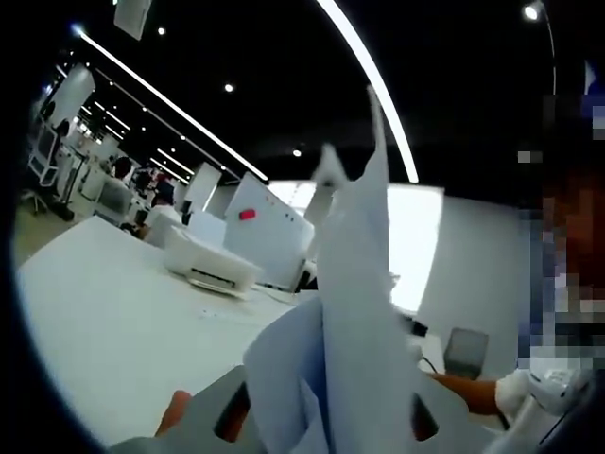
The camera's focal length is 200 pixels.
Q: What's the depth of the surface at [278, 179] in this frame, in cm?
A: 501.1 cm.
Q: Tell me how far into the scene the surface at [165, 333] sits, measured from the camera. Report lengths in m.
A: 0.243 m.
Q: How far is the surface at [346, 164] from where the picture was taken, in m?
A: 3.354 m.
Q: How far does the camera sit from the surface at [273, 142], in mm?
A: 3456 mm.
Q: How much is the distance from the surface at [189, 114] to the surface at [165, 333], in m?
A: 4.138 m.
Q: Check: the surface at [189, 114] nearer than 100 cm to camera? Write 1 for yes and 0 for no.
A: 0
